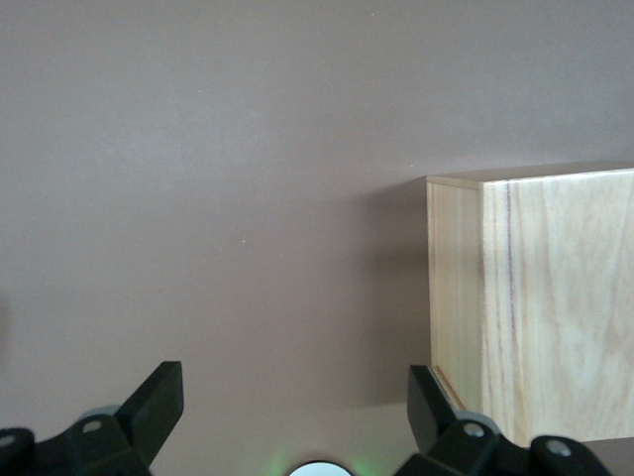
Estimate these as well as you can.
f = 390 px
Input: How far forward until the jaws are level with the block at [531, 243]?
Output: 10.8 inches.
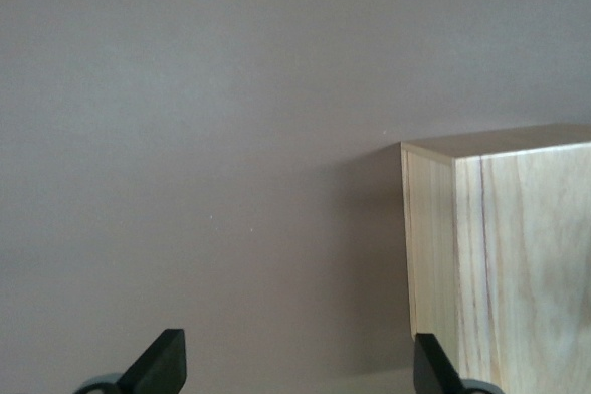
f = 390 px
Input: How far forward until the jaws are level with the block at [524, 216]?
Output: 10.5 inches.
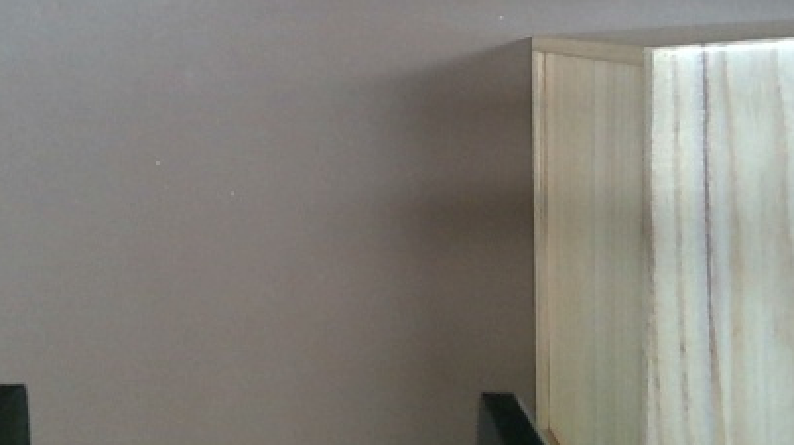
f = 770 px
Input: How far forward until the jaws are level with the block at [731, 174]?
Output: 10.0 inches.
